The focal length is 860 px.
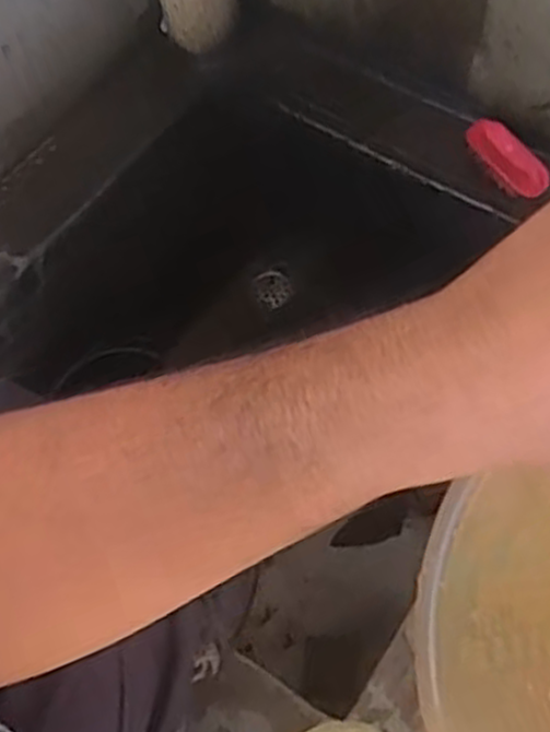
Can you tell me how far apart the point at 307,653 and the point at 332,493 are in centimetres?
109.3

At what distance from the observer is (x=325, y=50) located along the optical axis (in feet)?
3.895

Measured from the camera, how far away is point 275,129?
3.800ft

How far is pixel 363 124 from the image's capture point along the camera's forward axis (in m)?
1.211

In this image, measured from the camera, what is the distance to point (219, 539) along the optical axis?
269 mm

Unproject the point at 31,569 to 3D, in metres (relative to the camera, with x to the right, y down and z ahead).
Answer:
(-0.078, 0.065, 0.288)

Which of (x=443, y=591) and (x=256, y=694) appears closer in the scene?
(x=443, y=591)

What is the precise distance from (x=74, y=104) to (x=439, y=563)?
3.317ft

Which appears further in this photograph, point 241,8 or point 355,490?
point 241,8

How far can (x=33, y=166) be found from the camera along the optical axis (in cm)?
114.2

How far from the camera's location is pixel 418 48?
3.645 feet

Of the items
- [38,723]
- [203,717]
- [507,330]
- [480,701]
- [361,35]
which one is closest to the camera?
[507,330]

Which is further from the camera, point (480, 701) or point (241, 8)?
point (241, 8)

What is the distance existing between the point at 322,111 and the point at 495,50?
25.0cm

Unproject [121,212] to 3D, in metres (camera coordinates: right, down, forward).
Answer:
(-0.204, -0.206, 1.150)

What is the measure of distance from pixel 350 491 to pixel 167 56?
1135 mm

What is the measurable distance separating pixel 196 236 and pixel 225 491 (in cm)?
93.8

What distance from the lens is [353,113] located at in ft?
4.000

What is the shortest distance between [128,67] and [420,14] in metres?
0.425

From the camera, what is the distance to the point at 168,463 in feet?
0.867

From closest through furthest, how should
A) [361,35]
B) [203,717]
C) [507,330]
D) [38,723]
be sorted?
[507,330], [38,723], [203,717], [361,35]

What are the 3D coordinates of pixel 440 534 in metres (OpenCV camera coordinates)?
(0.056, 0.057, 0.296)

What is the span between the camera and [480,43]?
1048mm
